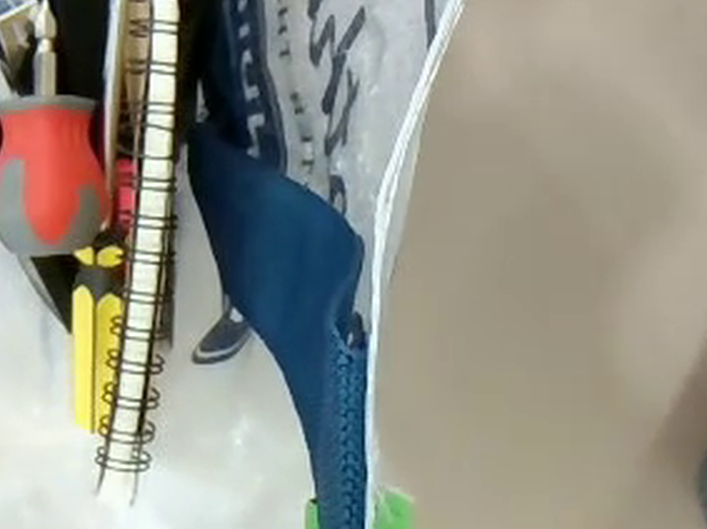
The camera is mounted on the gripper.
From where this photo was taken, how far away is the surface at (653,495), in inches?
12.5
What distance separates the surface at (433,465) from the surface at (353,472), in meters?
0.226
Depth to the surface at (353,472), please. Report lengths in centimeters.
11.5
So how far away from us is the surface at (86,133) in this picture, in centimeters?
21.5
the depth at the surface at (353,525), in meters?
0.115
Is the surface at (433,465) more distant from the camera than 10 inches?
Yes.
